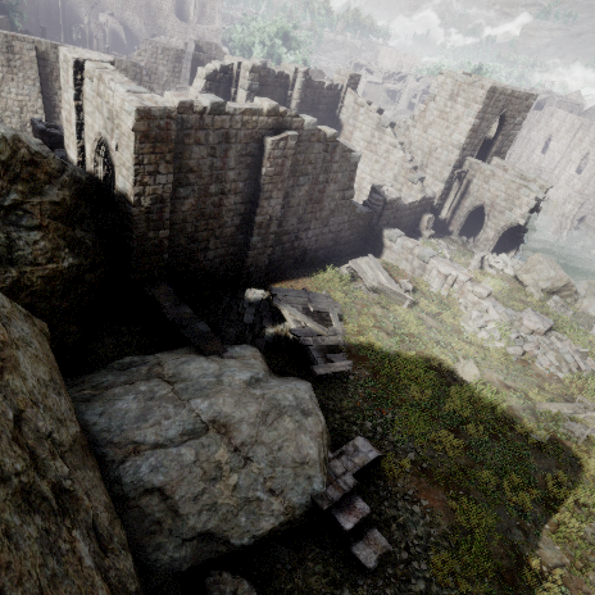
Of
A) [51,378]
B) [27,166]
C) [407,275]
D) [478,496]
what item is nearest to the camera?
[51,378]

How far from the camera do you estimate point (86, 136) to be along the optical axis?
15.0 metres

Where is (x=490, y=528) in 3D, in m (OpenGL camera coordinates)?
(4.87, -5.86, -10.42)

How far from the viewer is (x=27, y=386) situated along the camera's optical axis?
711 centimetres

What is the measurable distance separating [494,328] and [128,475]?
16.5 meters

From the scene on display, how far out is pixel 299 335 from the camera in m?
14.5

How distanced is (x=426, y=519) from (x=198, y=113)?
1337 cm

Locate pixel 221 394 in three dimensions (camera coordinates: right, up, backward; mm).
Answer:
(-1981, -2504, -10519)

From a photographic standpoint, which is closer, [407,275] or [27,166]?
[27,166]

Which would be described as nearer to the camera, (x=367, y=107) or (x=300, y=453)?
(x=300, y=453)

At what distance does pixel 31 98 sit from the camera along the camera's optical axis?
28404 mm

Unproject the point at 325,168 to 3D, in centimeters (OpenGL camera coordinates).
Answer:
(120, 572, -1836)

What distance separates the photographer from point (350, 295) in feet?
64.6

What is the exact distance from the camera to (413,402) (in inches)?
561

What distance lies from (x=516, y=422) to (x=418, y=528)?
249 inches

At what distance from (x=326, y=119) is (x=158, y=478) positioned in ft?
89.7

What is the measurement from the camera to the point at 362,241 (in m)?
24.2

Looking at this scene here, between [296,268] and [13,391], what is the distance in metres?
15.4

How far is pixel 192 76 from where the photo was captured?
37711 mm

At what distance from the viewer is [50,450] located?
6.70 meters

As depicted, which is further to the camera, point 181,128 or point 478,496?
point 181,128

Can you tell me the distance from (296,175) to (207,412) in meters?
11.1

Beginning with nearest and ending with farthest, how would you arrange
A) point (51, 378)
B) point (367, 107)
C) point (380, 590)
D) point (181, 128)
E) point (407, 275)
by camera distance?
point (51, 378)
point (380, 590)
point (181, 128)
point (407, 275)
point (367, 107)
